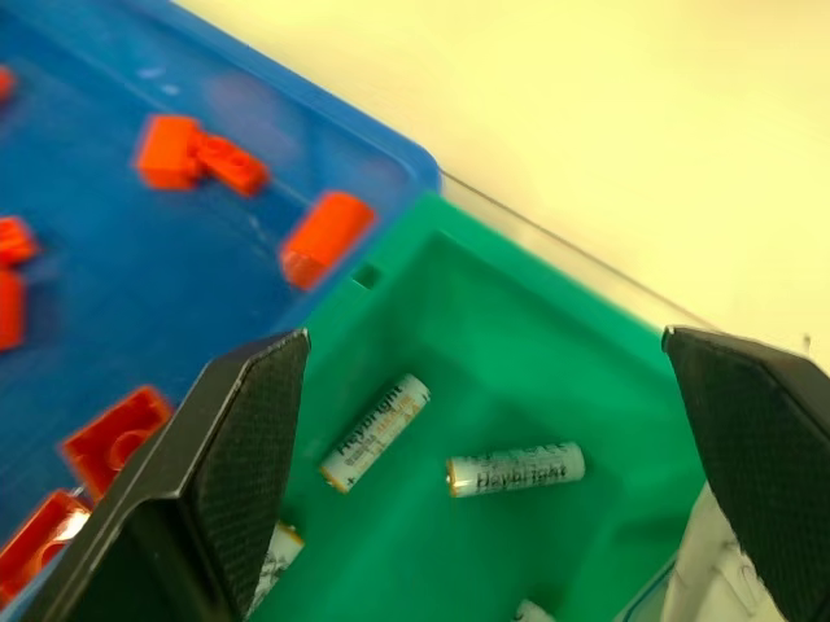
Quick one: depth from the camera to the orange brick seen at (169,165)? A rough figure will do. Around 23 cm
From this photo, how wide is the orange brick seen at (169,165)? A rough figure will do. Around 3 cm
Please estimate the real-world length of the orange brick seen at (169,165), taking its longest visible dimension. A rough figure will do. Around 4 cm
